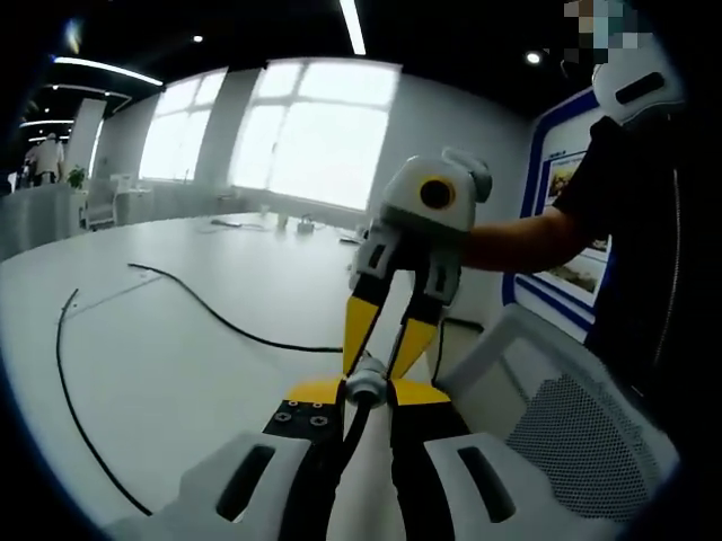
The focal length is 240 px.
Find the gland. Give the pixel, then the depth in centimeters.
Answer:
(367, 388), 11.0 centimeters

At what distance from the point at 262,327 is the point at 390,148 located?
2.338 metres

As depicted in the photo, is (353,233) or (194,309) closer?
(194,309)

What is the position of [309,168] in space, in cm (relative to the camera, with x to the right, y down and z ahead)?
(-61.6, -115.1, 241.3)

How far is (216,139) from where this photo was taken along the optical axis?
92.95 inches

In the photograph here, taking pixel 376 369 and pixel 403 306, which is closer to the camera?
pixel 376 369

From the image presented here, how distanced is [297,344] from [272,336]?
0.137ft

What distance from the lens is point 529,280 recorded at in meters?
1.694

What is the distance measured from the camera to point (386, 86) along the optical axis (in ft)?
6.728

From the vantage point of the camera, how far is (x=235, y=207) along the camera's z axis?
250.5cm

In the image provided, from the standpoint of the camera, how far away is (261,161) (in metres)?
2.453

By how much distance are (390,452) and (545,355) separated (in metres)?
0.201

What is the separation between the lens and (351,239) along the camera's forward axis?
56.46 inches

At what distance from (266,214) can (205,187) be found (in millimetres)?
1653

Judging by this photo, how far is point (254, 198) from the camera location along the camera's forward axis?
2541 millimetres

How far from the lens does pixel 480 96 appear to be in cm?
188.5

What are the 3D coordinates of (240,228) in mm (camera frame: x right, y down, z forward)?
(-609, -217, 1043)

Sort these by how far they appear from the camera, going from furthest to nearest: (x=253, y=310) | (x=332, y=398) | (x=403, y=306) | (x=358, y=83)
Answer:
(x=358, y=83), (x=403, y=306), (x=253, y=310), (x=332, y=398)
